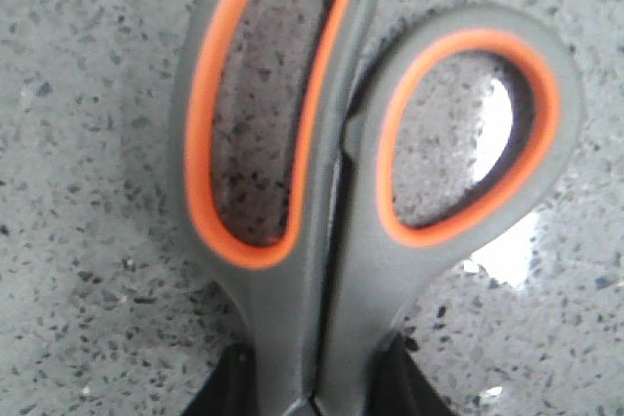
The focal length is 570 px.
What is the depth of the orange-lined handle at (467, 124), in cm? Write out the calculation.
True span ≈ 4.4 cm
Opposite edges: (385, 229), (529, 45)
Span in pixels = √((529 − 385)² + (229 − 45)²) = 234 px
Distance from the camera = focal length × true span / span in pixels = 570 × 4.4 / 234 = 10.7 cm
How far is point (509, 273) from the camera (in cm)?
12.4
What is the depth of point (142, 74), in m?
0.124
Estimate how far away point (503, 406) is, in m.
0.127
